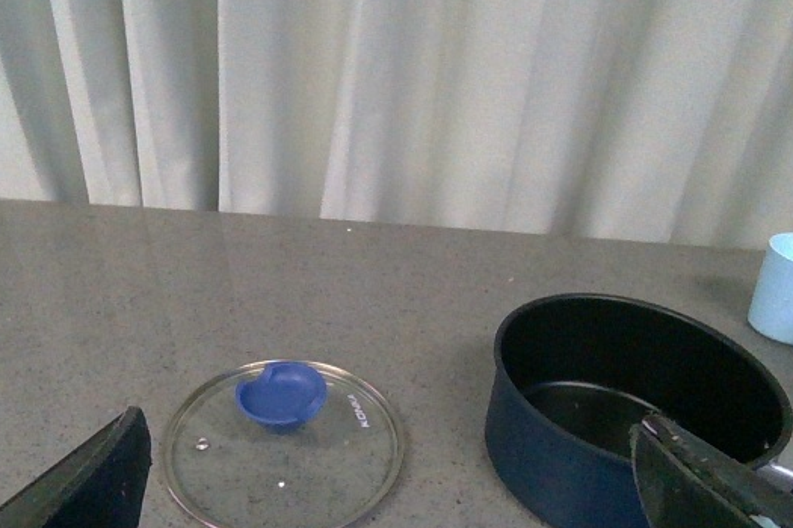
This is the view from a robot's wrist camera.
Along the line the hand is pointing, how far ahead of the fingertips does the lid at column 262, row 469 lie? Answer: Approx. 219 millimetres
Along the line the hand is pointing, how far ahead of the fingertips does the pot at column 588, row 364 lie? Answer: Approx. 305 millimetres
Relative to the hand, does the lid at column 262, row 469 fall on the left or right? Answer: Left
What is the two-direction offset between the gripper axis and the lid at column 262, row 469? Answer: 54 millimetres to the left and 229 millimetres down
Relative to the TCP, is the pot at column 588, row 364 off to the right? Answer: Yes
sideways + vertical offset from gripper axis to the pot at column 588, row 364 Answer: 193 millimetres to the right and 204 millimetres down
